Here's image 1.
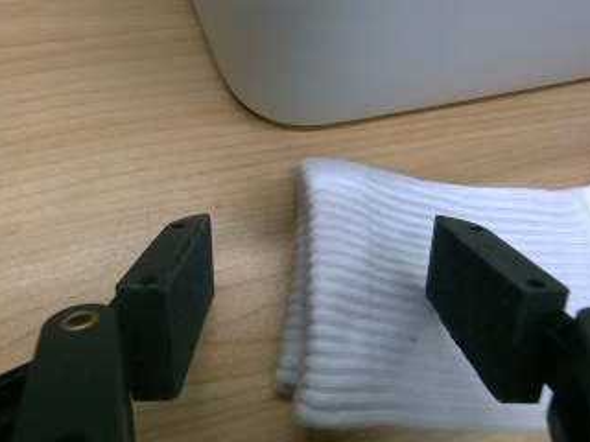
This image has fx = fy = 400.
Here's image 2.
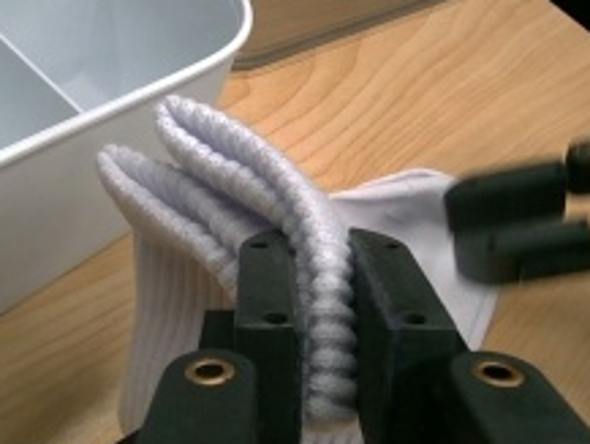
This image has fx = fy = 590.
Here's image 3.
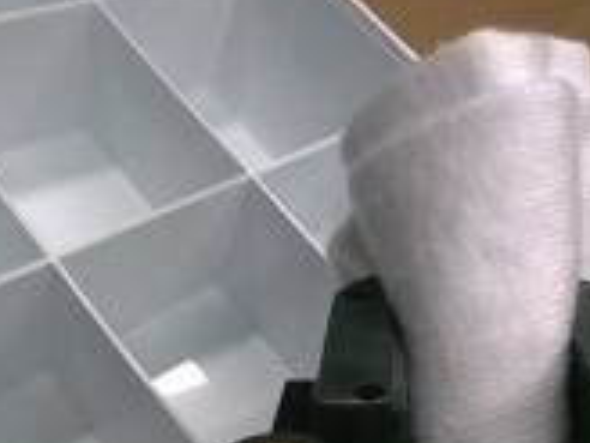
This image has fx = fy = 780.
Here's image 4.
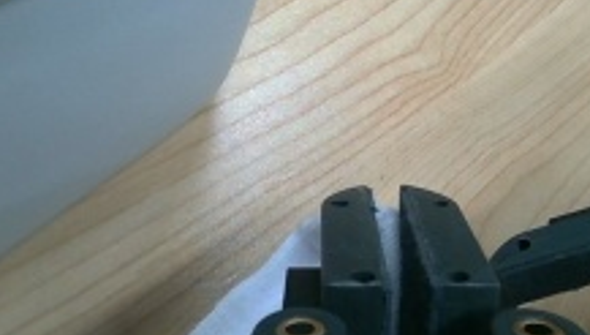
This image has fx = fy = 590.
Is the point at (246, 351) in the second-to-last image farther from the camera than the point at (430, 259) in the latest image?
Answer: Yes
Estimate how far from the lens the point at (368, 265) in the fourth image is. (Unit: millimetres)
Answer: 85
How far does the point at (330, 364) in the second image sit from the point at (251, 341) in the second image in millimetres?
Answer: 21
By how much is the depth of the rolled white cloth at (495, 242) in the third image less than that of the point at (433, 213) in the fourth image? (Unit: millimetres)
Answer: 21
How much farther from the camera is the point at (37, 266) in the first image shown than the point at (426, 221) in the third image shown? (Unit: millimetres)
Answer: 33
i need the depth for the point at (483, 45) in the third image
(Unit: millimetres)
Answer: 92
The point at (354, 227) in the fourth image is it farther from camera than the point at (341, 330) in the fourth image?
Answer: Yes
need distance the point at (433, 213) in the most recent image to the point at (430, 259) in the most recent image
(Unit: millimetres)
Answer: 23
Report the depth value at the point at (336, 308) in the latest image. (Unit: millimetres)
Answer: 81
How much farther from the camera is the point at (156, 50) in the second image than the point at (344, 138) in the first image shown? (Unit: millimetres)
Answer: 132
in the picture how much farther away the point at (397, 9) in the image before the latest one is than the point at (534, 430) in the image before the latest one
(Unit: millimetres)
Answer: 402
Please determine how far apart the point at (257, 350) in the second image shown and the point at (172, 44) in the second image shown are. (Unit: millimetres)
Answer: 253
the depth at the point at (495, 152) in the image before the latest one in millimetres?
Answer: 88
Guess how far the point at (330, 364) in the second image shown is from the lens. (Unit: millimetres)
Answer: 95
